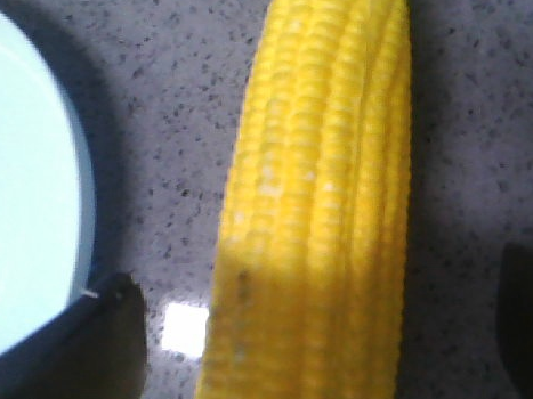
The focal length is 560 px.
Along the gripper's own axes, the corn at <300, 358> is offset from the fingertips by 0.6 cm left, 1.4 cm down and 0.2 cm forward.
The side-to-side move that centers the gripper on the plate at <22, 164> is 11.1 cm left.
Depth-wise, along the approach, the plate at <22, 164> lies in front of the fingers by 9.6 cm.
